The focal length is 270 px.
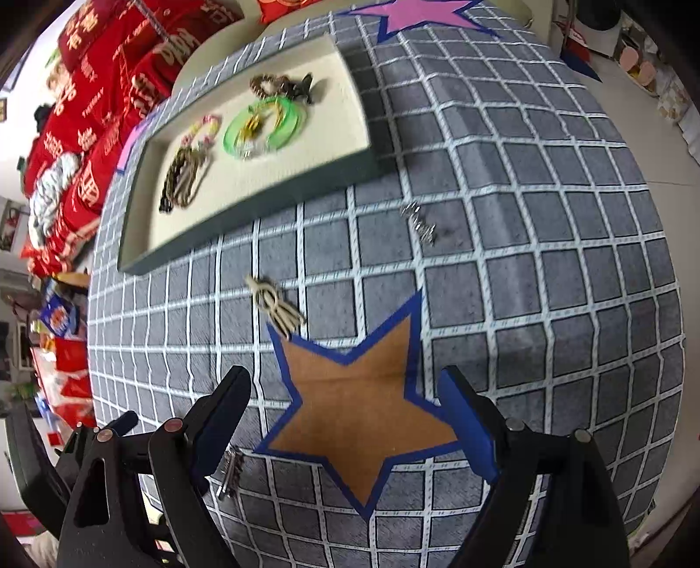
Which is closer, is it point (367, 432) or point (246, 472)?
point (367, 432)

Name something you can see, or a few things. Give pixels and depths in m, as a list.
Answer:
- orange star (362, 411): 0.158 m
- beige trinket (276, 306): 0.182 m

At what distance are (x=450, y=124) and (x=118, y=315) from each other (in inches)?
16.84

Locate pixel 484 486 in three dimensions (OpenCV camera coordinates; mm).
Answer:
(91, 121, 124)

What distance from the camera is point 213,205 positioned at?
22.0 centimetres

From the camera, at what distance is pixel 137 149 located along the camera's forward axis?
1.118 ft

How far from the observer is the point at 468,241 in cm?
15.1

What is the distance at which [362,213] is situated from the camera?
0.175 metres

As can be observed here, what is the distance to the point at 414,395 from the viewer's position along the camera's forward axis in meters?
0.149

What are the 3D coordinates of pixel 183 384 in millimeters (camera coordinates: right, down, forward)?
(-147, 80, 208)

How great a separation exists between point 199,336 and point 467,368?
20.7 cm

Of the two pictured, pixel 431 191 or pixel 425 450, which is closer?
pixel 425 450

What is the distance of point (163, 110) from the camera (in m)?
0.340

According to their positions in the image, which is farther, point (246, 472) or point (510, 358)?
point (246, 472)

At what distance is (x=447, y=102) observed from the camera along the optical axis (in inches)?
6.43

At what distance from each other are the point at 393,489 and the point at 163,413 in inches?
9.19

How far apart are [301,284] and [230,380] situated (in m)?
0.097

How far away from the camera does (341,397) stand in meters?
0.163
